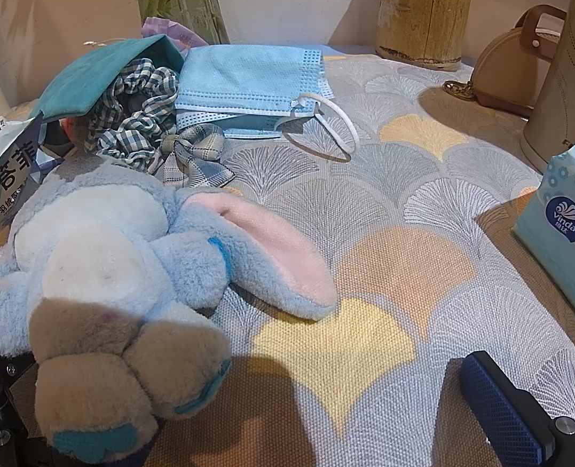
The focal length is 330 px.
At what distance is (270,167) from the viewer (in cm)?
19.2

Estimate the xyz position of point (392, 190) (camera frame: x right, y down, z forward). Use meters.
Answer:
(0.059, -0.025, 0.178)

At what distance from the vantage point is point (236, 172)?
0.190 meters

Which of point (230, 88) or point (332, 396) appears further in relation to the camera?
point (230, 88)

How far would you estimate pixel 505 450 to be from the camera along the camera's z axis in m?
0.065

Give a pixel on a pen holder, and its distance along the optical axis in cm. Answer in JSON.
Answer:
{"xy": [423, 11], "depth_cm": 24.0}

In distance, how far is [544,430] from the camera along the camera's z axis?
0.181 feet

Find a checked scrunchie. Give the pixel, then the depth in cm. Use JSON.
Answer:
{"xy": [135, 107], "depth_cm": 17.7}

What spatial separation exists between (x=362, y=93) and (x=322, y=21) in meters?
0.155

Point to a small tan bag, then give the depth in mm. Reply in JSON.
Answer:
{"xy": [514, 70], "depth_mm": 210}

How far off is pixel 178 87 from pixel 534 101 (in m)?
0.299

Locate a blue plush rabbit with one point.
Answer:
[113, 251]

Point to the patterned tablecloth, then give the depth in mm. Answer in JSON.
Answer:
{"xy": [370, 256], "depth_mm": 151}

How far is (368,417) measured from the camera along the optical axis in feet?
0.348

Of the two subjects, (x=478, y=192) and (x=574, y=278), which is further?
(x=478, y=192)

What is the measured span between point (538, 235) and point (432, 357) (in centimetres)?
9.1

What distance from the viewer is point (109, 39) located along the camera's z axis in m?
0.328

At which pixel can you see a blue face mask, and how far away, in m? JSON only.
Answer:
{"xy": [252, 91], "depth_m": 0.199}

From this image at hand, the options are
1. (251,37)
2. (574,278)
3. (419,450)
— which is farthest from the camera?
(251,37)

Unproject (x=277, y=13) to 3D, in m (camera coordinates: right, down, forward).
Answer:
(-0.017, -0.249, 0.312)

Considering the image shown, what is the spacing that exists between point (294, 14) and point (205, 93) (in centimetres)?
21.0

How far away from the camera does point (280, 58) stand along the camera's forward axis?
0.199 metres

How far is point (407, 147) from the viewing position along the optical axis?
0.203 m
